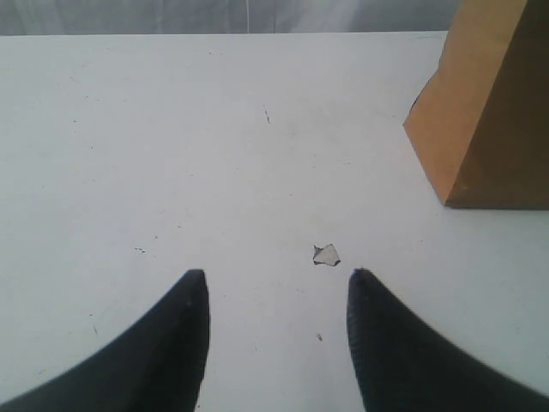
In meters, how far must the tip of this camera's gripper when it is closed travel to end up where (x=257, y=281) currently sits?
0.202

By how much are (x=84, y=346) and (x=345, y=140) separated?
328 millimetres

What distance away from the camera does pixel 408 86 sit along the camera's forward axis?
1.915 ft

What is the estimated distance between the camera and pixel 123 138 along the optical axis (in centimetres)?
46.4

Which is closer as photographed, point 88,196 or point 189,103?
point 88,196

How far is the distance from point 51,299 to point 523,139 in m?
0.386

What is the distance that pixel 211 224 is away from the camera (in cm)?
36.5

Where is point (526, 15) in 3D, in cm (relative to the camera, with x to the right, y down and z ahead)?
(18.7, -12.7, 31.5)

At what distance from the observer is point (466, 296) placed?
31.6 cm

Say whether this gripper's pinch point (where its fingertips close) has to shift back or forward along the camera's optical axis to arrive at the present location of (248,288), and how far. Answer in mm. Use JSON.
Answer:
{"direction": "forward", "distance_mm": 193}

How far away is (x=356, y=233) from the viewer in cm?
36.4

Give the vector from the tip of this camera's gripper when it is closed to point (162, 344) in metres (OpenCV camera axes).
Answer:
(-0.023, -0.001, -0.038)

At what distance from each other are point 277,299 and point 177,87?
1.164 feet

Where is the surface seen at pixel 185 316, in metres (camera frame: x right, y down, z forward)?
(-0.020, 0.029, 0.097)

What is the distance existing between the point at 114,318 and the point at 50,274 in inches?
2.77

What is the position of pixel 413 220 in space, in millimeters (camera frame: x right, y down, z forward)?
(126, 30, 381)

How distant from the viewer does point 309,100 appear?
21.52 inches

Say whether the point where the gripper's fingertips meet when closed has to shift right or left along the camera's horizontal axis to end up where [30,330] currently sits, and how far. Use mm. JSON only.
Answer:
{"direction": "left", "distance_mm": 160}

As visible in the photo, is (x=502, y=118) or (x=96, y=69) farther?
(x=96, y=69)

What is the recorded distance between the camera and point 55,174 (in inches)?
16.20

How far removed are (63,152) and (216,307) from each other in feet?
0.845

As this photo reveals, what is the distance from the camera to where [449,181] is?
1.271 feet

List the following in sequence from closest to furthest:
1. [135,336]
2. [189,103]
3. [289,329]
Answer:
[135,336], [289,329], [189,103]

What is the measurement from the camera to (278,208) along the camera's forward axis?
1.266 feet

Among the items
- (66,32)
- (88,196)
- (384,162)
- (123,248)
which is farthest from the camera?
(66,32)

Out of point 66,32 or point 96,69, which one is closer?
point 96,69

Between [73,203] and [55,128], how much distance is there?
13.8 centimetres
